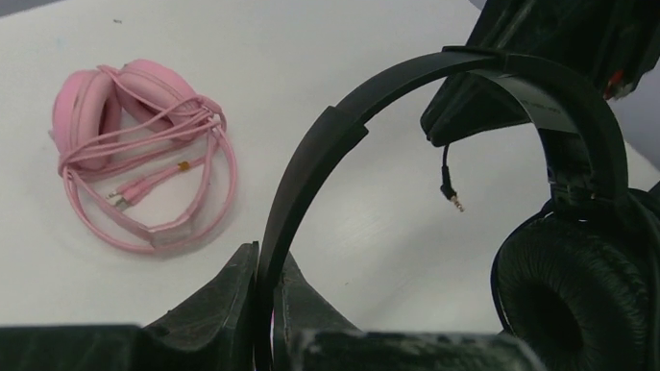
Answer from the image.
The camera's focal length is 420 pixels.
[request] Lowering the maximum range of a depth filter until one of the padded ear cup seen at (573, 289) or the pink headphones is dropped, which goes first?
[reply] the pink headphones
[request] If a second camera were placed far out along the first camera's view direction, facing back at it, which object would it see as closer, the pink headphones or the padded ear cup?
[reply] the pink headphones
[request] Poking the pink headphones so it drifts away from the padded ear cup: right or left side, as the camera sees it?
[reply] right
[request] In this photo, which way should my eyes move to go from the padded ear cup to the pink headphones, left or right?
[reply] left
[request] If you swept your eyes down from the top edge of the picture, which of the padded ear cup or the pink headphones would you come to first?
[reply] the pink headphones
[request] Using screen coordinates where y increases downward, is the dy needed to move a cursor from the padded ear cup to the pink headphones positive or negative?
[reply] negative
